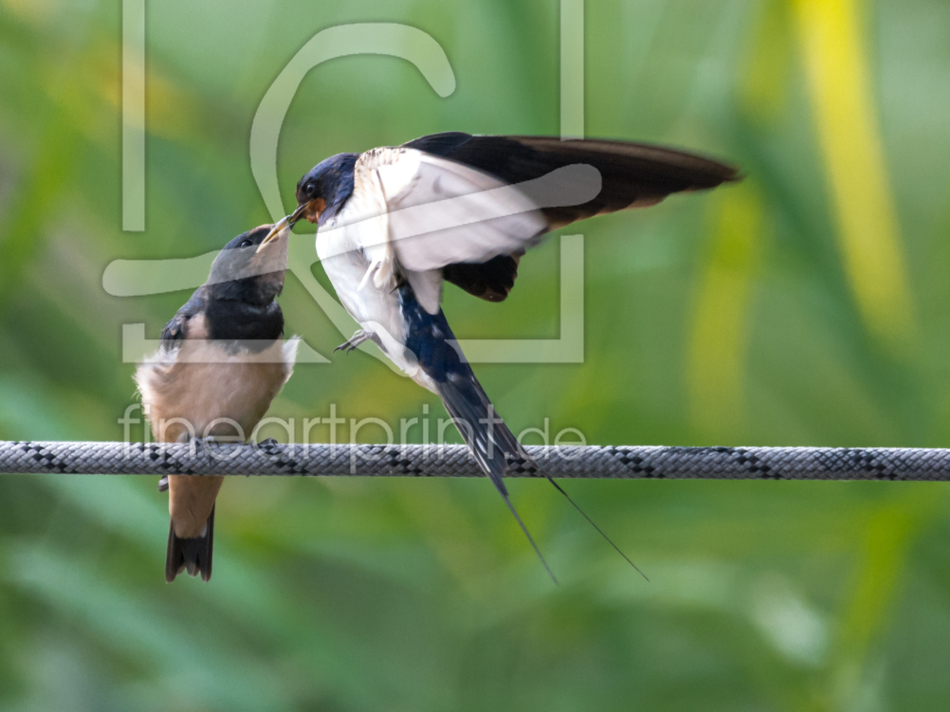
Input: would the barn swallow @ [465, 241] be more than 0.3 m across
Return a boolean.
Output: false
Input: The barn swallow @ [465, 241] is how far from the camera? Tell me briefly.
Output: Somewhere near 0.647 m.
